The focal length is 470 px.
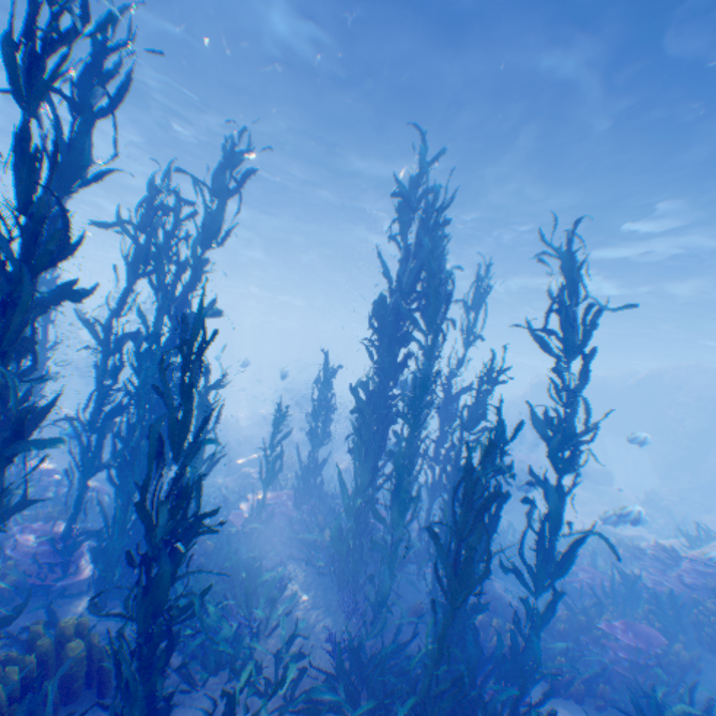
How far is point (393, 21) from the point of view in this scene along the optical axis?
1098cm

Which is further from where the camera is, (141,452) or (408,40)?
(408,40)

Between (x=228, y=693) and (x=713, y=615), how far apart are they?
10.0m

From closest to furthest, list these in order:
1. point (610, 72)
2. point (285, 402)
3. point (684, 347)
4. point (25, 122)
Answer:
point (25, 122), point (610, 72), point (684, 347), point (285, 402)

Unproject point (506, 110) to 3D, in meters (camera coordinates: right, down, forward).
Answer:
(4.01, -6.69, 13.34)

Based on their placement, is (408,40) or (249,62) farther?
(249,62)

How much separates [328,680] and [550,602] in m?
3.29

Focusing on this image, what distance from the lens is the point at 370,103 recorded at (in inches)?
553

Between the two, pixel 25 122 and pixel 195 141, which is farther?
pixel 195 141

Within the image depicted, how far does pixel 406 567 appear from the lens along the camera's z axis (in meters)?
9.78

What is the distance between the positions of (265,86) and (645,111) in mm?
10269

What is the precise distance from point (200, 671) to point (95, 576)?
2.90 metres

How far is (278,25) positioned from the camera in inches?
460

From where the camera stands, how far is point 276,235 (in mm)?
28194

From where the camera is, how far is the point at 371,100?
45.6 feet

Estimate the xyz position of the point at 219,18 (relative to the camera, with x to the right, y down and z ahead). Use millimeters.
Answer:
(-3392, -8218, 11779)

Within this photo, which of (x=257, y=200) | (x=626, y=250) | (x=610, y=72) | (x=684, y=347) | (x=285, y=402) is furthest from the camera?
(x=285, y=402)

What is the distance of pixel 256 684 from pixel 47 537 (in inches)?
170

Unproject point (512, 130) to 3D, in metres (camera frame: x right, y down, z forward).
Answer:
(4.45, -6.54, 14.19)

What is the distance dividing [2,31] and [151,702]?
17.8 m

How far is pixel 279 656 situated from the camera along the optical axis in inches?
240

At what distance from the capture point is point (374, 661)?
605 centimetres

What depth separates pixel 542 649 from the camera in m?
8.81
